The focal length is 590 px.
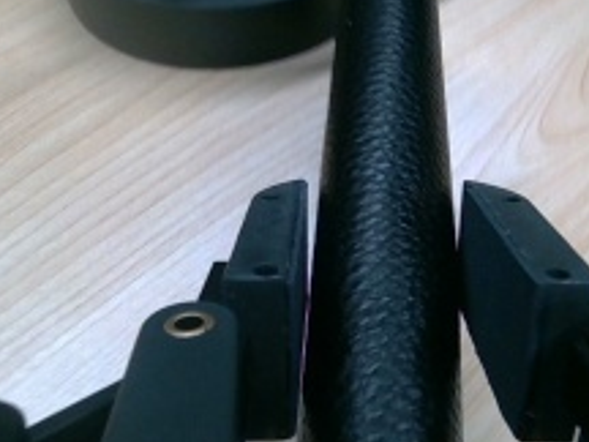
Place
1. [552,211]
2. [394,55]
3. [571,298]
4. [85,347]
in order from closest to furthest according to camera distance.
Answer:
1. [571,298]
2. [394,55]
3. [85,347]
4. [552,211]

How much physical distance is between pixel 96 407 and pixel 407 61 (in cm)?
9.7

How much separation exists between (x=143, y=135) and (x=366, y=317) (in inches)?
6.23

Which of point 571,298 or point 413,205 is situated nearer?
point 571,298

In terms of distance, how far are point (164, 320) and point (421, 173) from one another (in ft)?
0.177

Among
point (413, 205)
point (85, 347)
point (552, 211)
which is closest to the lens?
point (413, 205)

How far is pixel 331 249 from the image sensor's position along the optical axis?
0.095 meters

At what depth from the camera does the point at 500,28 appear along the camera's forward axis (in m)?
0.251

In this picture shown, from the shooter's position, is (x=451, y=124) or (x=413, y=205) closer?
(x=413, y=205)

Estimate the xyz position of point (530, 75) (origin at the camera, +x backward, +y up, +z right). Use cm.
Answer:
(-23.4, 6.0, 9.7)

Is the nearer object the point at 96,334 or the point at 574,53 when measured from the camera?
the point at 96,334

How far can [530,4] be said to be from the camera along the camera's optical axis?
0.854 feet

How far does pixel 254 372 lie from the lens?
7.9 centimetres

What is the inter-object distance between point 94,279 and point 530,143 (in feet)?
0.524

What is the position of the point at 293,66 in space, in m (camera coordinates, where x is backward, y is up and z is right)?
(-0.240, 0.063, 0.000)

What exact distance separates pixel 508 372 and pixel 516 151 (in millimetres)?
149

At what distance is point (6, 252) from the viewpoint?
0.195 metres

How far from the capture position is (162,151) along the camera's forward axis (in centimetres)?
21.7

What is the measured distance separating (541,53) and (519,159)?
62 mm

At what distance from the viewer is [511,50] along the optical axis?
9.55 inches

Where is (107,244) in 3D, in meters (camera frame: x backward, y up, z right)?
(-0.196, -0.007, -0.060)

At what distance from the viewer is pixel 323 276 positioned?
0.308 ft

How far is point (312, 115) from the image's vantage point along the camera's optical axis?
0.739 ft
